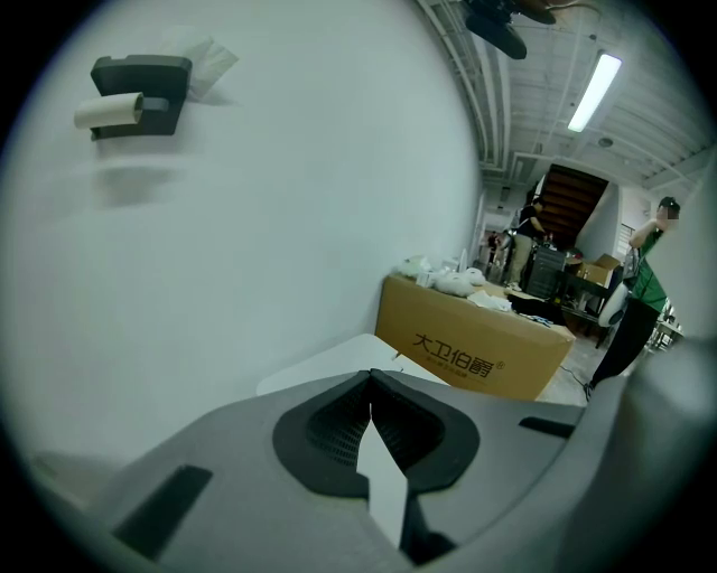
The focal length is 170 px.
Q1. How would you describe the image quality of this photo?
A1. It has strong fisheye distortion with dark corners, and it looks somewhat soft.

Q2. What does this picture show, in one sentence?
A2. A wide-angle view from a gripper camera shows a white wall with a roll holder, a large cardboard box with items on top, and people in an industrial-looking room.

Q3. Could you estimate how far the point at pixel column 337, row 364 is from the camera? Roughly is fine.
A3. ~43 cm

Q4. i need the depth for point column 412, row 159
Roughly is fine.
A4. ~69 cm

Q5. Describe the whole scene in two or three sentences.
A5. A grey and black gripper fills the bottom of a fisheye view, facing a plain white wall with a dark holder and a nearly bare roll mounted on it. To the right, a big brown cardboard box with Chinese lettering has white plastic bags and other items on top. Beyond it are a few people, some smaller boxes and a white ceiling with exposed pipes and a bright strip light.

Q6. Is point column 267, row 287 out past 80 cm from the camera? Reply YES or NO.
A6. NO

